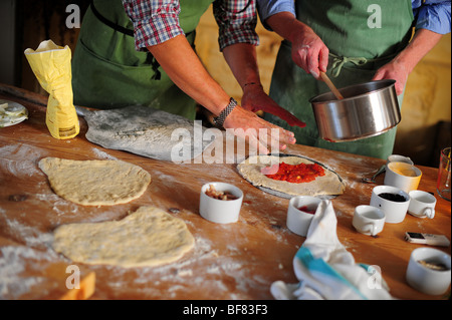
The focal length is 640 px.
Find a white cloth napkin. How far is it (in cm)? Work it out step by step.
Position in the image: (329, 267)
Opposite edges: (301, 247), (388, 299)
Size in pixels = √((388 − 301)² + (299 − 247)²) = 101 px
Physical size ≈ 19.0 cm
Distance = focal length × physical size ÷ size in pixels = 640 × 19.0 ÷ 101 = 120.4 cm
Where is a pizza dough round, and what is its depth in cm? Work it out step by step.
Position in the image: (127, 240)
Opposite edges: (52, 245), (192, 236)
Size in pixels = √((192 − 52)² + (245 − 236)²) = 140 px
Physical size ≈ 28.0 cm
Distance = focal length × physical size ÷ size in pixels = 640 × 28.0 ÷ 140 = 128.0 cm
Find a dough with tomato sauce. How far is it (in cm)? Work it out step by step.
Position in the image: (286, 187)
Opposite edges: (237, 166), (345, 189)
Size in pixels = √((345 − 237)² + (189 − 166)²) = 110 px
Physical size ≈ 27.1 cm
Distance = focal length × physical size ÷ size in pixels = 640 × 27.1 ÷ 110 = 157.7 cm
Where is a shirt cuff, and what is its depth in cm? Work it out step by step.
Position in the image: (156, 31)
Opposite edges: (135, 39), (178, 22)
Size in pixels = √((178 − 135)² + (39 − 22)²) = 46 px
Physical size ≈ 11.4 cm
Distance = focal length × physical size ÷ size in pixels = 640 × 11.4 ÷ 46 = 158.6 cm
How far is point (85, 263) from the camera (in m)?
1.208
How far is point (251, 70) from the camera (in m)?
1.896
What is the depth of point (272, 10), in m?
1.880
